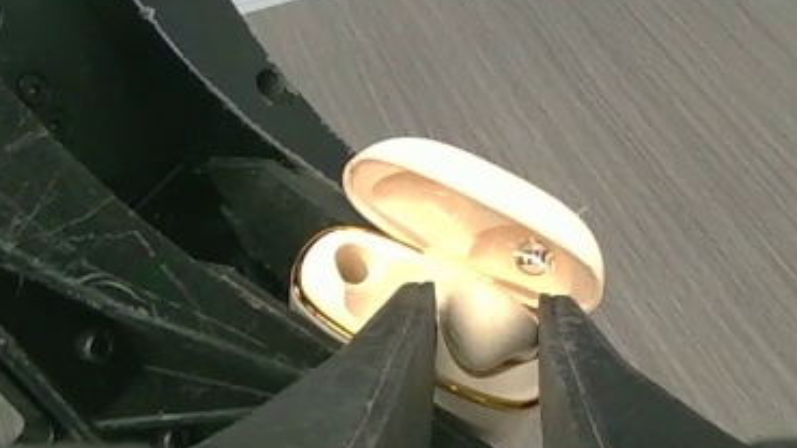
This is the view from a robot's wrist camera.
Find: distance between gripper tips and the lid. Report lengths in centimeters. Number only.
2.4
how much left or right till im lined up with the cream charging case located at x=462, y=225
Report lengths in centimeters.
0.4 to the left
Is the cream charging case beyond where the jaws end up after a 3.4 centimetres advance along their pointing direction? Return a boolean.
false
How distant is the cream earbud from the gripper fingertips? Report lengths in centimeters. Number only.
0.4
